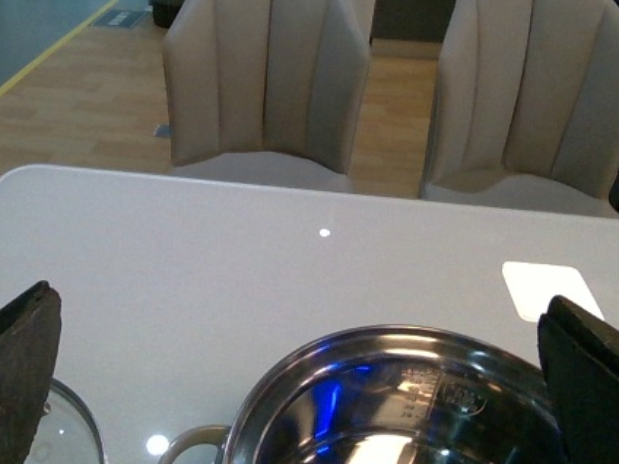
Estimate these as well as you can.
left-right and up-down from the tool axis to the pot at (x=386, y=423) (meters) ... right: 0.087, down: 0.266
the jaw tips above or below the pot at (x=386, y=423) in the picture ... above
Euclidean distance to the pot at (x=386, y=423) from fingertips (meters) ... 0.333
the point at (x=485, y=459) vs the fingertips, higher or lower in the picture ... lower
